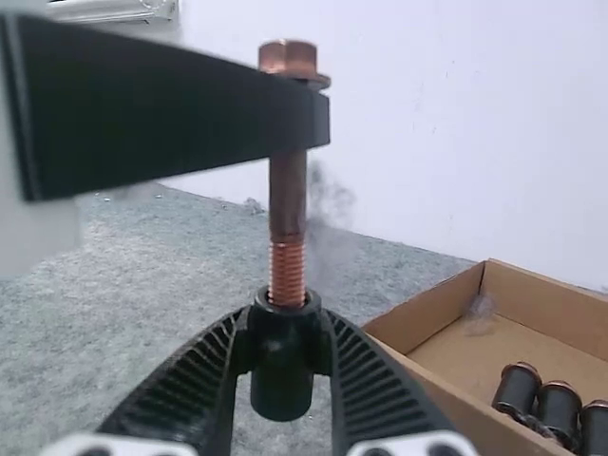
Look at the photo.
Estimate depth: the black sleeve at (282,375).
Answer: Approx. 0.116 m
Looking at this photo, would you say the spot at (454,268) is nearer to the camera than the spot at (169,290)? Write 1 for yes and 0 for no.
Answer: 0
what depth is the spot at (455,396) at
Answer: Approx. 0.180 m
Seen from the camera, which is farther off, the spot at (508,253) or the spot at (132,440)?
Answer: The spot at (508,253)
In this picture, how far from the camera is the spot at (551,86)?
Answer: Approx. 0.374 m
